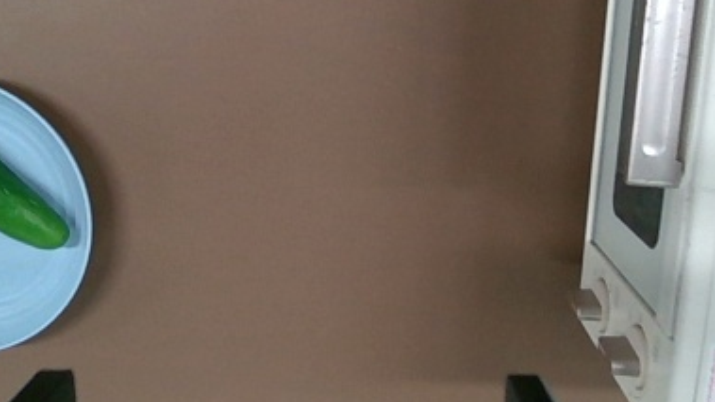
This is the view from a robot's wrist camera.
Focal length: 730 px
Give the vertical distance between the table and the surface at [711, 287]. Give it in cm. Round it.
21 centimetres

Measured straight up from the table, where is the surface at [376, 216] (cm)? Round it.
0 centimetres

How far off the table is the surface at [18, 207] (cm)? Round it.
4 centimetres

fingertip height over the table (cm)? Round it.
42 centimetres

